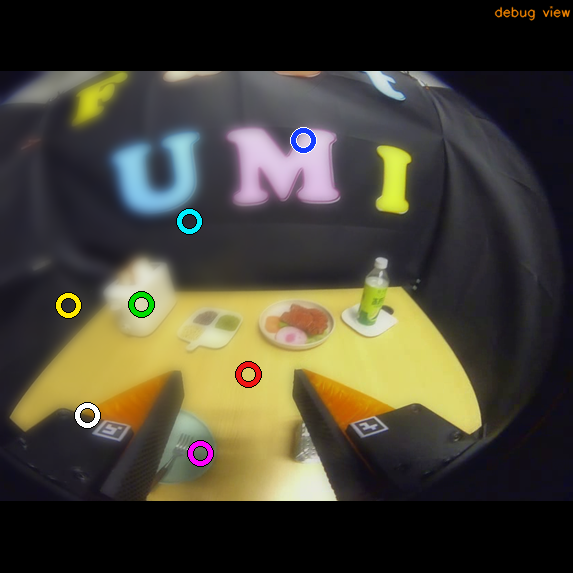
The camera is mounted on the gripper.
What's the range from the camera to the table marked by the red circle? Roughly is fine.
About 45 cm
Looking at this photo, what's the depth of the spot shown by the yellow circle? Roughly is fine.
About 70 cm
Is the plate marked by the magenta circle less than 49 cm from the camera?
Yes
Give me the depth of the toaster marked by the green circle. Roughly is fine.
About 50 cm
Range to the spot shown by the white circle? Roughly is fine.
About 5 cm
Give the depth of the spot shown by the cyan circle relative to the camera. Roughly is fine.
About 67 cm
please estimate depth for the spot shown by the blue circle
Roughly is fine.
About 58 cm
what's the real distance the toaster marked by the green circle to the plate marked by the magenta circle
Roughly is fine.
About 45 cm
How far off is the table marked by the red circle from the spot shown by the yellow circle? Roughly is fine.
About 99 cm
